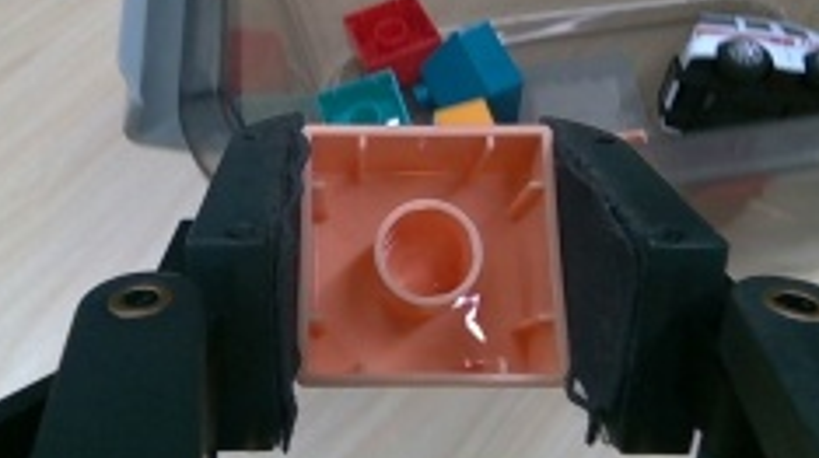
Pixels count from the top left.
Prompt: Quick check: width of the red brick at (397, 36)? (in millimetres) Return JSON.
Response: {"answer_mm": 34}

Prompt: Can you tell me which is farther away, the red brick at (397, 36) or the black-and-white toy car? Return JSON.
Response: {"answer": "red brick"}

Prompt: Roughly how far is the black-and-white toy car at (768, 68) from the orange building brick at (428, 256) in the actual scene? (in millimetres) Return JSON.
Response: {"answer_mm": 204}

